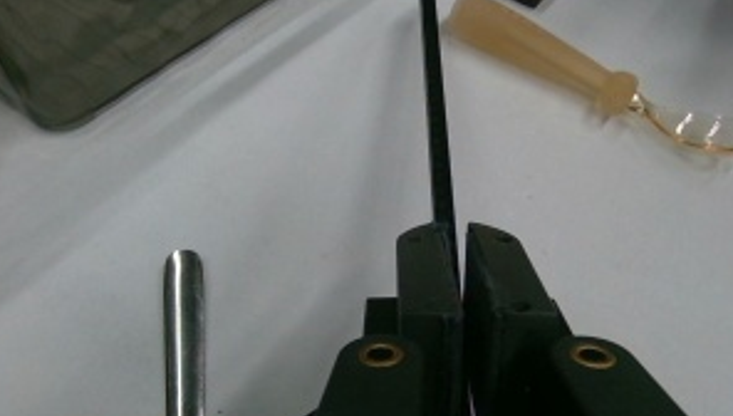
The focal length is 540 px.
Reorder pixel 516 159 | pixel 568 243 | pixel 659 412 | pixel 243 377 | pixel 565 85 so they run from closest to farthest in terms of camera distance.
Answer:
pixel 659 412 → pixel 243 377 → pixel 568 243 → pixel 516 159 → pixel 565 85

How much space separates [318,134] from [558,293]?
0.317 feet

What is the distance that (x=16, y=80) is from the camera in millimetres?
166

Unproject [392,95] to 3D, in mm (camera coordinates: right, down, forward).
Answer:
(10, -42, 206)

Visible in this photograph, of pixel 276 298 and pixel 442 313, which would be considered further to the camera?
pixel 276 298

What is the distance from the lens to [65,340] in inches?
5.65

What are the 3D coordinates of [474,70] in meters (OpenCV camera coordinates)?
(0.044, -0.055, 0.217)

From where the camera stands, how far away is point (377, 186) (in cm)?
17.9

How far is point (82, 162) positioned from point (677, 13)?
10.36 inches

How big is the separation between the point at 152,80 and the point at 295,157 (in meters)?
0.062

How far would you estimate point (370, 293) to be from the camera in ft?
0.513

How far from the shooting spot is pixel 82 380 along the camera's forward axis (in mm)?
138

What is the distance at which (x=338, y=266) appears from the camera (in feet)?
0.527

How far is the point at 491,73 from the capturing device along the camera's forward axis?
21.7 centimetres

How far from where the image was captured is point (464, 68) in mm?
217

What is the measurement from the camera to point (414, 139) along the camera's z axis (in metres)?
0.193

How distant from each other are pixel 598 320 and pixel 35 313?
6.19 inches

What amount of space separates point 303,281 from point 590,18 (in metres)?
0.185

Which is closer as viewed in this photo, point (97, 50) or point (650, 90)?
point (97, 50)

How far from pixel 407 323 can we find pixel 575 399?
2.5 centimetres

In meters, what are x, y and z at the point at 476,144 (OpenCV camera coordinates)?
(0.040, -0.023, 0.194)

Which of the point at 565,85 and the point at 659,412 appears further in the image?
the point at 565,85

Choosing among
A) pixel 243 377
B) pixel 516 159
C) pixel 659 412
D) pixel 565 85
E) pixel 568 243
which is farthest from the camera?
pixel 565 85
